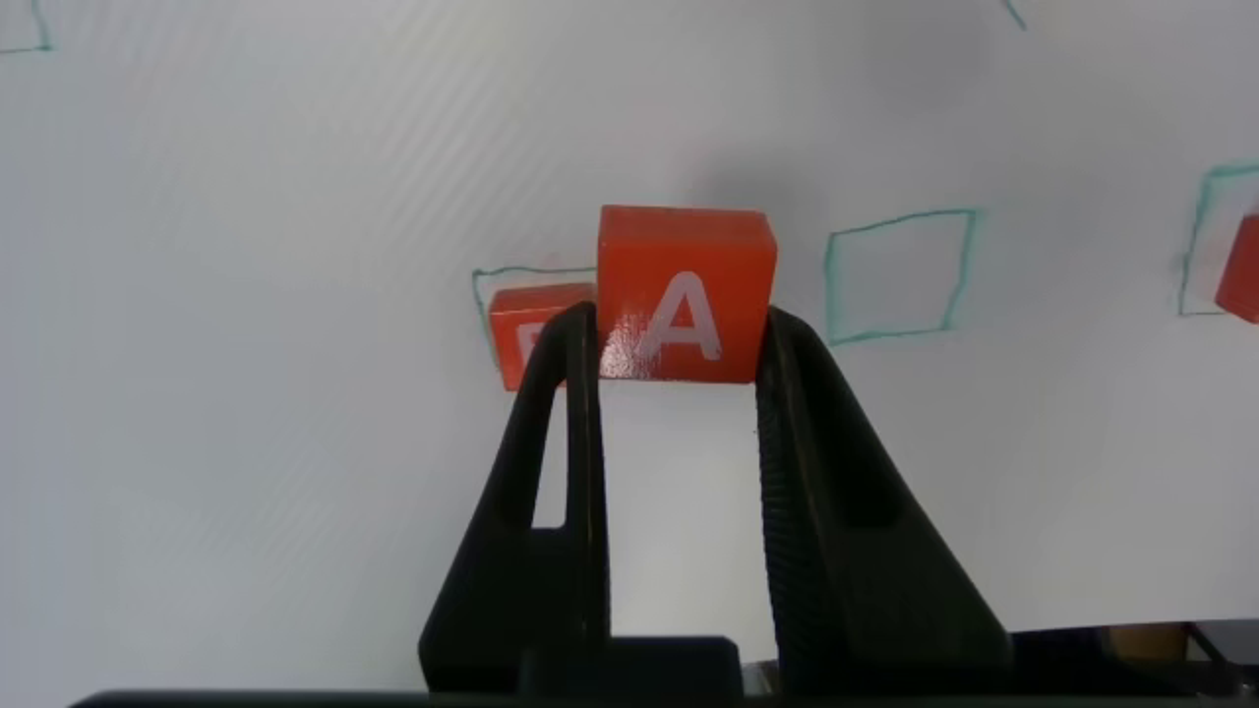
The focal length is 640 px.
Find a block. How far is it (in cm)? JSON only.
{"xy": [689, 258], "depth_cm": 10.9}
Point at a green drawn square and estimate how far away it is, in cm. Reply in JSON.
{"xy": [846, 337], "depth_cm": 20.7}
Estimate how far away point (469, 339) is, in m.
0.209
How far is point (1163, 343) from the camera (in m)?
0.209
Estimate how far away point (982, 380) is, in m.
0.216
